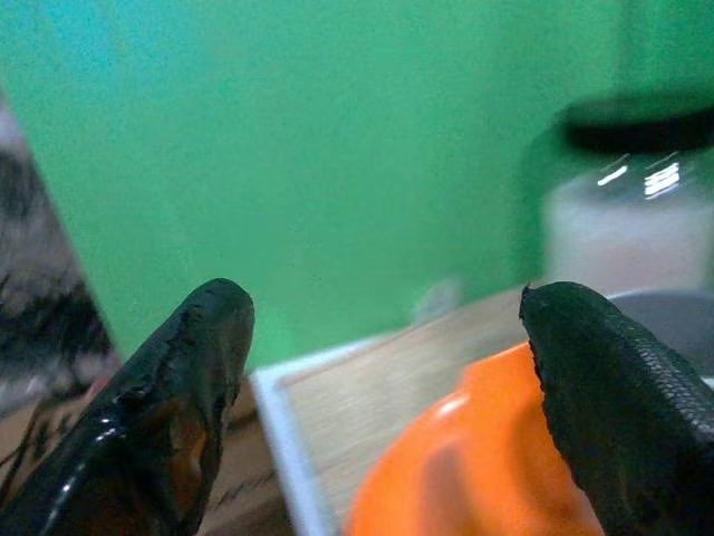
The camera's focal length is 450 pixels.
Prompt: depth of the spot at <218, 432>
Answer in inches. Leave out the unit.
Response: 3.0

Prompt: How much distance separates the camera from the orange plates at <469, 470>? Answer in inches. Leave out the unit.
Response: 8.0

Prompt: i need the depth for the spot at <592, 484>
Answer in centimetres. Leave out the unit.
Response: 7.5

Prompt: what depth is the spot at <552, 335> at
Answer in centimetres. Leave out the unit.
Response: 8.7

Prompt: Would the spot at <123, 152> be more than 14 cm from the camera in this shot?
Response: yes

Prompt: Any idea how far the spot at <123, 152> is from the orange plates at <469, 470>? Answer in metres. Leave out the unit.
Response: 0.288

